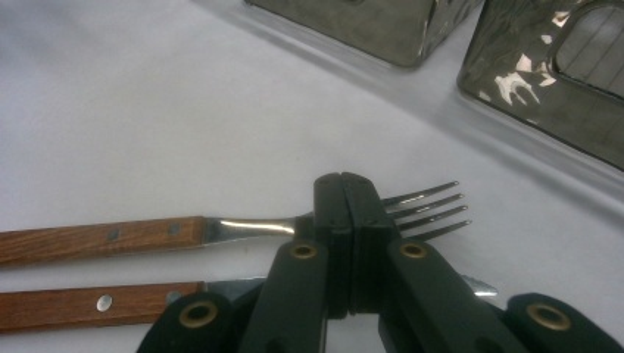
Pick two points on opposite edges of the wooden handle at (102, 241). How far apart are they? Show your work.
Real size: about 1.3 cm
Edges: (101, 225), (104, 256)
Apparent size = sqrt((104 - 101)^2 + (256 - 225)^2) = 31 px
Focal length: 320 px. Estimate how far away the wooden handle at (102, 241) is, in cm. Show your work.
Depth = focal length * real size / apparent size = 320 * 1.3 / 31 = 13.4 cm
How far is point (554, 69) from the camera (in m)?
0.129
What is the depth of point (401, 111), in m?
0.171
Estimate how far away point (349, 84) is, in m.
0.185
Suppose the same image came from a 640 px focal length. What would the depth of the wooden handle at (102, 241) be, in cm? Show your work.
Depth = focal length * real size / apparent size = 640 * 1.3 / 31 = 26.8 cm
